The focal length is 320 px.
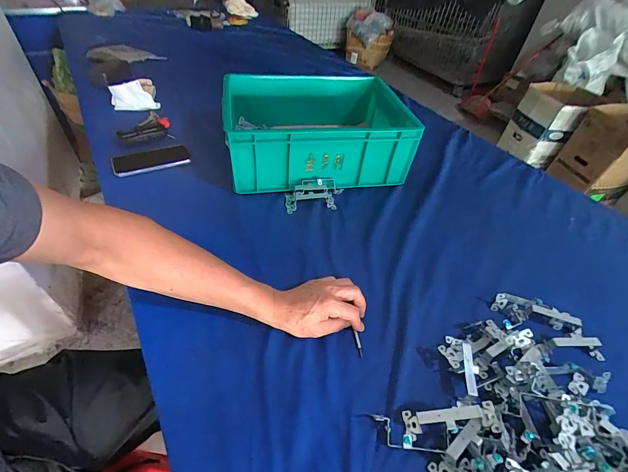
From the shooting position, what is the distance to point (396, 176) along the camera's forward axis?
2.379ft

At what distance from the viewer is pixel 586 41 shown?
1.862m

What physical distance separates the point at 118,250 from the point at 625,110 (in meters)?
2.237

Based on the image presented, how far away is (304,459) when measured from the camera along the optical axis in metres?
0.357

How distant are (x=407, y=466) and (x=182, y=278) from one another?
34.3 cm

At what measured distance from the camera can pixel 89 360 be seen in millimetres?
531

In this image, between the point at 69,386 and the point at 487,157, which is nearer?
the point at 69,386

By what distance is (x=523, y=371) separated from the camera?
16.38 inches

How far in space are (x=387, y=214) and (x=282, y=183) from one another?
0.236m

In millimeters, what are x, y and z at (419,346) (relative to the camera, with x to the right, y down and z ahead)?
(157, 164, 473)

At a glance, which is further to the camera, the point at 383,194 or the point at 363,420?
the point at 383,194

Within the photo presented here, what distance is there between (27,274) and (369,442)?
1039 mm

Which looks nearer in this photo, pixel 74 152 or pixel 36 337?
pixel 36 337

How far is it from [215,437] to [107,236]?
0.256 metres

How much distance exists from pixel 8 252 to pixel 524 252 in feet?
2.407

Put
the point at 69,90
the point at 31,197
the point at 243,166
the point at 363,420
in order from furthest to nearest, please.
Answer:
the point at 69,90 → the point at 243,166 → the point at 363,420 → the point at 31,197

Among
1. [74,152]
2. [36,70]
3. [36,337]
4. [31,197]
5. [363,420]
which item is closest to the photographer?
[31,197]

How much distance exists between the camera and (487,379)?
0.434 m

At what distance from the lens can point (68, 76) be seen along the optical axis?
1292mm

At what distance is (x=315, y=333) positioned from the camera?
1.458 ft

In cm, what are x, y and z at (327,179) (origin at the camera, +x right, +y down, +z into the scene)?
(3.0, -12.4, 69.9)

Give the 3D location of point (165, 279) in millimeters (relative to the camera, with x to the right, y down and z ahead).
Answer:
(-180, 53, 386)

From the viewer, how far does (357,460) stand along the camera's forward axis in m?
0.362
